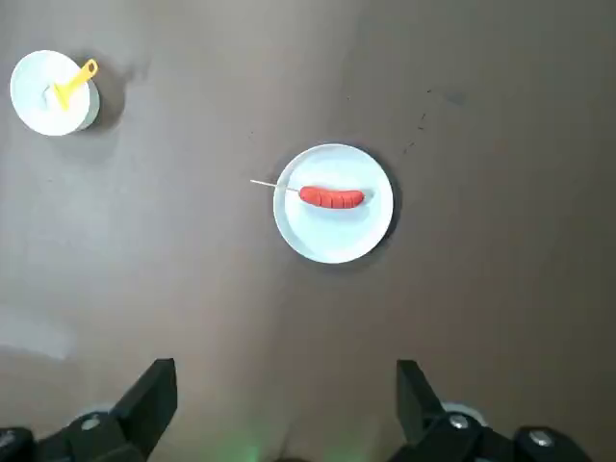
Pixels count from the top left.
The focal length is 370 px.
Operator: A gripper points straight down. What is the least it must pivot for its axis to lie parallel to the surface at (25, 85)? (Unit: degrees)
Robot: 25°
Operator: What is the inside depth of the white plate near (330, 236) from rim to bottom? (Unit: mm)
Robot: 13mm
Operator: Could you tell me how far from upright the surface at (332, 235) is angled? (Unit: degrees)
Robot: 89°
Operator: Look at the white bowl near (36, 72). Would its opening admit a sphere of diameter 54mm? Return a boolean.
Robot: true
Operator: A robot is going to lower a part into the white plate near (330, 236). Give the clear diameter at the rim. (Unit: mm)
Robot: 172mm
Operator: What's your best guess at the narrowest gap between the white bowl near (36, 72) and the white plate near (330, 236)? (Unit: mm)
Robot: 293mm
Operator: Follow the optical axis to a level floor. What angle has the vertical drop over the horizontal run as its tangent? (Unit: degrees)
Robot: 81°
